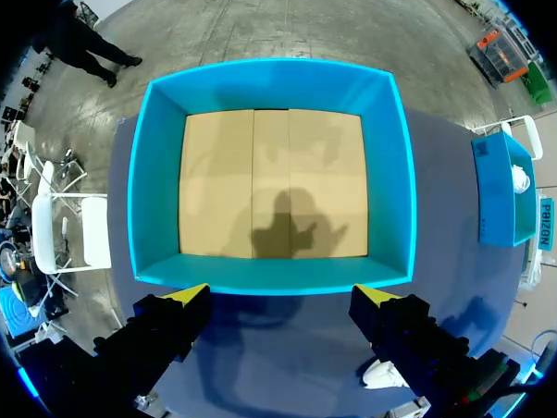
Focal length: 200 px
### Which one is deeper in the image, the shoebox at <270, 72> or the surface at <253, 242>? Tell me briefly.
The surface at <253, 242>.

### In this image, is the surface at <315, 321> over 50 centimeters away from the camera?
Nope.

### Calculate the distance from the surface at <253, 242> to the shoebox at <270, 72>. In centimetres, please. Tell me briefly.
It comes to 28.1 centimeters.

